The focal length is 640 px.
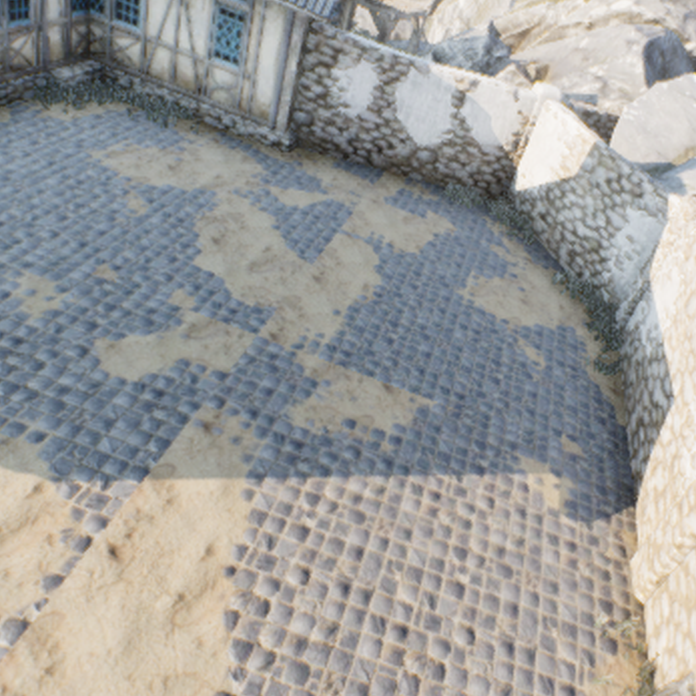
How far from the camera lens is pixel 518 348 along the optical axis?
472 inches

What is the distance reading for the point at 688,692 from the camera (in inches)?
251

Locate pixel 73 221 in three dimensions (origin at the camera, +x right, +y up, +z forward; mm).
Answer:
(-4607, 2230, 11908)

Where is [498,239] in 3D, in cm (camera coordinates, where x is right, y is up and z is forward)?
(377, 271, 1537)

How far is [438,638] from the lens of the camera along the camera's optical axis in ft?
24.0

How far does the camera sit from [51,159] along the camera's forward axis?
13.3 metres

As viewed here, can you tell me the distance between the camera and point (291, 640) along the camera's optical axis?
23.0 ft

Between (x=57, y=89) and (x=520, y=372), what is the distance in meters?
12.2

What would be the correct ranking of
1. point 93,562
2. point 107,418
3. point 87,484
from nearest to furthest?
point 93,562, point 87,484, point 107,418

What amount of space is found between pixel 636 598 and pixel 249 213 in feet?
32.6

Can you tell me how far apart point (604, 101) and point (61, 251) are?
15005mm

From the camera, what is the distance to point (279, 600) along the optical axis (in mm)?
7335

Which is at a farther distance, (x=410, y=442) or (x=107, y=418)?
(x=410, y=442)

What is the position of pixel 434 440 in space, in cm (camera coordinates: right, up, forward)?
(135, -136, 964)

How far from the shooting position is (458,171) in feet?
54.9

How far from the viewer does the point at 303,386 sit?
32.7ft

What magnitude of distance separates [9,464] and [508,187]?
13258 millimetres

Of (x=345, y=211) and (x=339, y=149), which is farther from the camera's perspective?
(x=339, y=149)

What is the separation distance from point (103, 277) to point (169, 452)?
3.74 metres

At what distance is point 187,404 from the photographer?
9233mm

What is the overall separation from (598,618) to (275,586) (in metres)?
3.93

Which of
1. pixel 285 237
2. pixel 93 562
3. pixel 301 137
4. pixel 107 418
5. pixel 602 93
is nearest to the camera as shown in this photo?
pixel 93 562

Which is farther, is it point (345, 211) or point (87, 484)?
point (345, 211)
